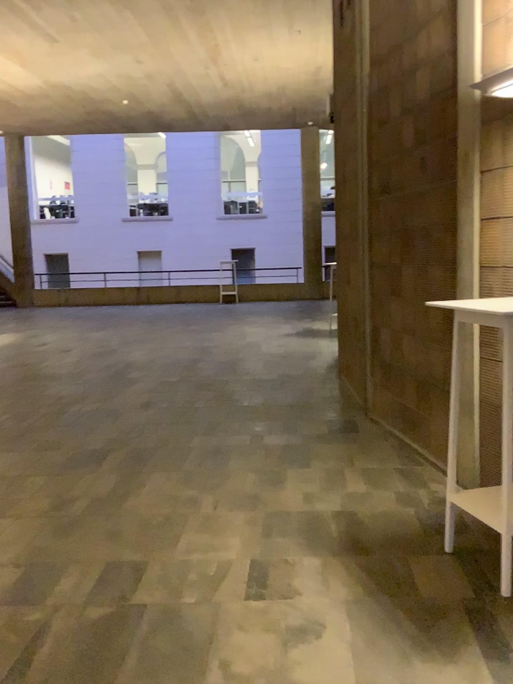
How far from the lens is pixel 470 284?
13.1 feet

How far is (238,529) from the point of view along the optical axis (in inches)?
147

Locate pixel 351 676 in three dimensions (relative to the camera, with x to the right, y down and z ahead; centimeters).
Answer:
(32, 112, 245)

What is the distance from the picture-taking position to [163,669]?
254cm

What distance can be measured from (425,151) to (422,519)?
2.30 metres

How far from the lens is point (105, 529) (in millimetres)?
3792

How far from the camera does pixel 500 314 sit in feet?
9.65

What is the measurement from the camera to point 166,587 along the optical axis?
10.3ft

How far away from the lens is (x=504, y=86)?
3085 mm

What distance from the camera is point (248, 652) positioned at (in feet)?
8.60

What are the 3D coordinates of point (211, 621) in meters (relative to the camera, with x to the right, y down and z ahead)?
(-0.17, 1.08, 2.84)

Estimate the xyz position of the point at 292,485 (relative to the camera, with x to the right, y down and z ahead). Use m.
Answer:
(0.22, 0.87, 4.41)

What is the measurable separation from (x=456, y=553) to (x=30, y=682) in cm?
189

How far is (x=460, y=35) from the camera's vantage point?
3.92 meters
